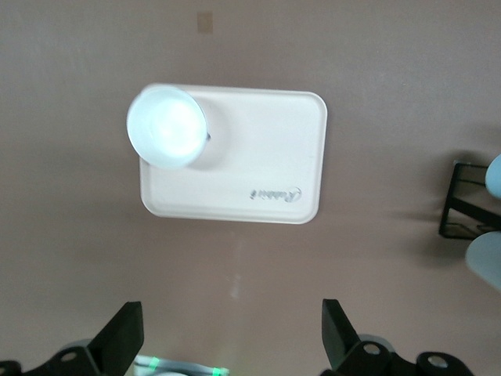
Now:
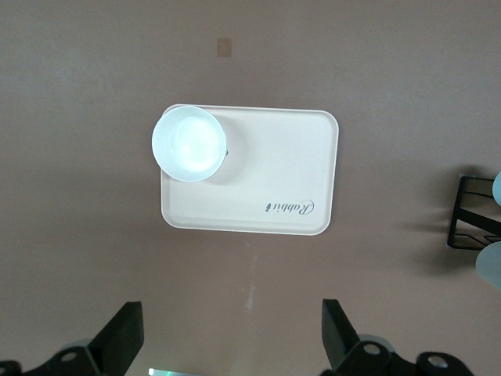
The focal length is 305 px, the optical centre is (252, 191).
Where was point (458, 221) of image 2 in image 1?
[450, 210]
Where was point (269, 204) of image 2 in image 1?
[254, 191]
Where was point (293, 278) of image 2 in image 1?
[279, 267]
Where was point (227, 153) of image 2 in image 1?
[209, 137]
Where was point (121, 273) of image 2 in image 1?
[103, 261]
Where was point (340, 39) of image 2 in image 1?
[331, 13]
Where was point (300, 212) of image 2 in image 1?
[287, 200]
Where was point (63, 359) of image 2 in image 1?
on the gripper
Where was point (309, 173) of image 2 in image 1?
[296, 159]
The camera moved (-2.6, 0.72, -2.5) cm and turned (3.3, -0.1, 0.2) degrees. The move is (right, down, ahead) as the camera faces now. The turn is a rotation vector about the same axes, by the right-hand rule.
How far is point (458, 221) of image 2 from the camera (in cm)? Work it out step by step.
Match in image 1: (450, 210)
Lens distortion: small
Without the rotation = (450, 210) rotated by (-3.3, 0.1, -0.2) degrees = (452, 227)
Parallax in x = 452 - 458 = -6 px, too small to triangulate
Estimated depth: about 54.0 cm
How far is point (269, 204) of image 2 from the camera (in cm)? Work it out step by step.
Match in image 1: (254, 191)
Lens distortion: small
Without the rotation = (254, 191) rotated by (-3.3, 0.1, -0.2) degrees = (255, 209)
Parallax in x = 255 - 269 = -14 px
Pixels from centre = 255 - 252 = 3 px
Depth = (focal length * move right - pixels from centre * move ahead) / parallax = (305 * (-2.6) - 3 * (-2.5)) / (-14) = (-793 - (-7.5)) / (-14) = -785.5 / (-14) = 56.1 cm
